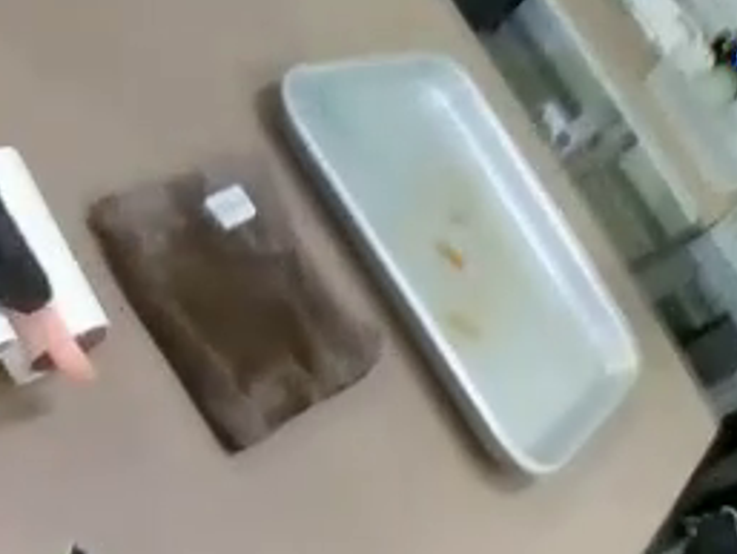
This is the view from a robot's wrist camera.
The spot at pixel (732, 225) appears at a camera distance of 81.5 inches.
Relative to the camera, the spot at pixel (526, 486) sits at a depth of 29.8 inches.
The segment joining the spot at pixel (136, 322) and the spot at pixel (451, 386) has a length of 9.9 inches.
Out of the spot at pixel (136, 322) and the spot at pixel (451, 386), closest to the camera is the spot at pixel (136, 322).
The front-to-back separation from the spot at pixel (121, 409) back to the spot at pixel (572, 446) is 9.4 inches.
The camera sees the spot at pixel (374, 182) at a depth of 32.1 inches.
